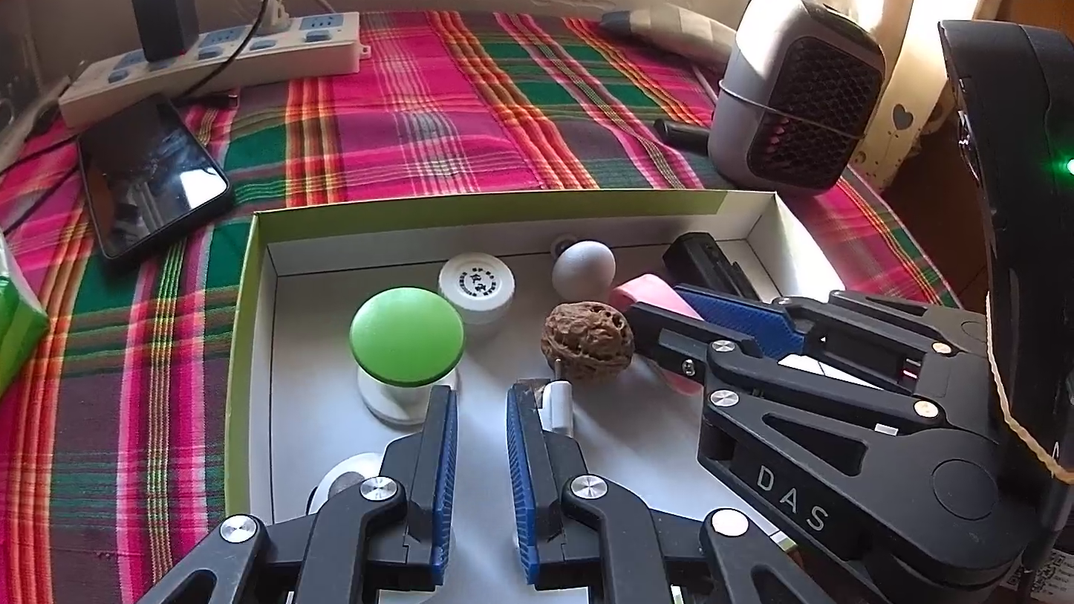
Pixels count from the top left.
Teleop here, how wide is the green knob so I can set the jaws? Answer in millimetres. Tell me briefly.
The physical width of the green knob comes out to 33 mm.

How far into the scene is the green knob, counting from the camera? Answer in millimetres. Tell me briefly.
The camera is separated from the green knob by 128 mm.

